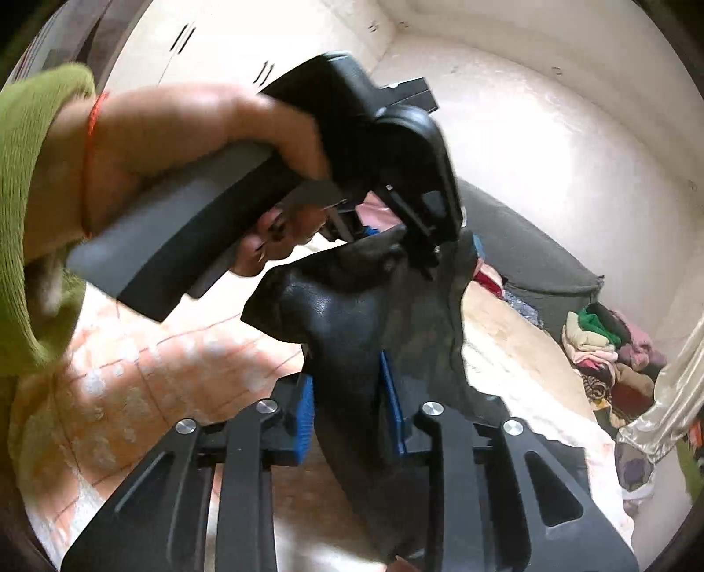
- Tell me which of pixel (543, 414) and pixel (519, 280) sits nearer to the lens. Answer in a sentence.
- It looks like pixel (543, 414) is nearer.
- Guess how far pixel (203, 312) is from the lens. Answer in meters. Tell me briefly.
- Maybe 0.248m.
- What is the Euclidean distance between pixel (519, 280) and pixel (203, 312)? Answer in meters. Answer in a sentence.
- They're about 2.045m apart.
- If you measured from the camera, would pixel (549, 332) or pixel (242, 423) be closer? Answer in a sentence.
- Pixel (242, 423) is closer to the camera.
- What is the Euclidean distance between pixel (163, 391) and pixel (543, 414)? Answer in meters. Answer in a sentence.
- My estimate is 0.627m.
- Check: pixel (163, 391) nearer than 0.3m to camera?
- Yes
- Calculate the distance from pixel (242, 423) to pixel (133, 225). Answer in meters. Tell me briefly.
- 0.069m
